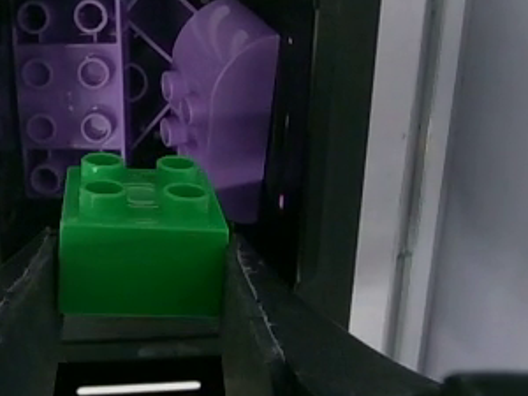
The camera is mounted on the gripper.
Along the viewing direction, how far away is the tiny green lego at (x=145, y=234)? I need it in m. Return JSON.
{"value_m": 0.132}
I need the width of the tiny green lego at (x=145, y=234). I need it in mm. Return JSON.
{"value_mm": 32}
